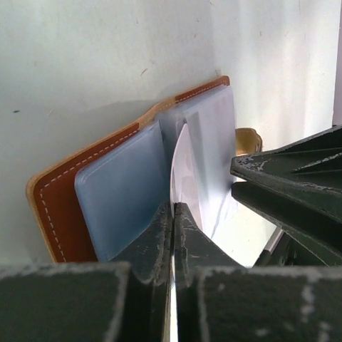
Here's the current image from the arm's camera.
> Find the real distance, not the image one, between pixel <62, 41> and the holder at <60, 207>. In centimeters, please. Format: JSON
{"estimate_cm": 6.0}
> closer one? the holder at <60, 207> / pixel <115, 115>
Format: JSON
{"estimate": "holder at <60, 207>"}
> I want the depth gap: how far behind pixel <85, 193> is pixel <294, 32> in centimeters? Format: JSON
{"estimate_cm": 19.8}
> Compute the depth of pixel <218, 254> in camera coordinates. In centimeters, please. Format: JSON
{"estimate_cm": 8.4}
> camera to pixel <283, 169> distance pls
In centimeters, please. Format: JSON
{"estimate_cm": 17.5}
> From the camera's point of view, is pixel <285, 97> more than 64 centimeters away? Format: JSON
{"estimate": false}
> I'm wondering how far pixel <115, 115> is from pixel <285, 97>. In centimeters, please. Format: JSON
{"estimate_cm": 23.4}
